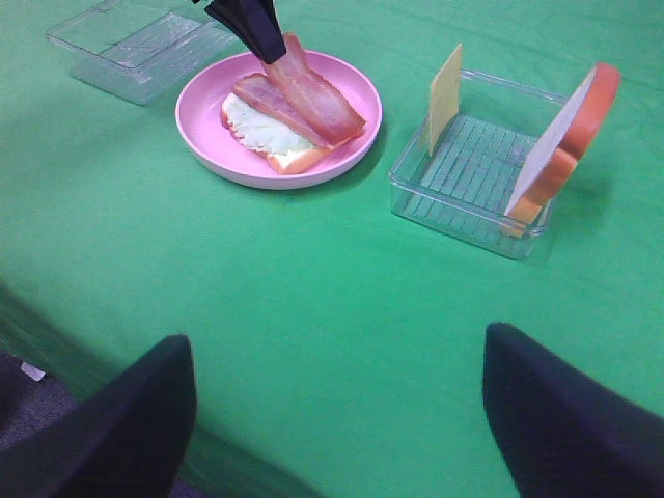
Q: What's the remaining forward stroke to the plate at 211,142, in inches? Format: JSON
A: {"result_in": 16.3}
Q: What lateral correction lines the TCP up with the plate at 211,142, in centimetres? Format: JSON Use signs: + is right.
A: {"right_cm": -11.2}
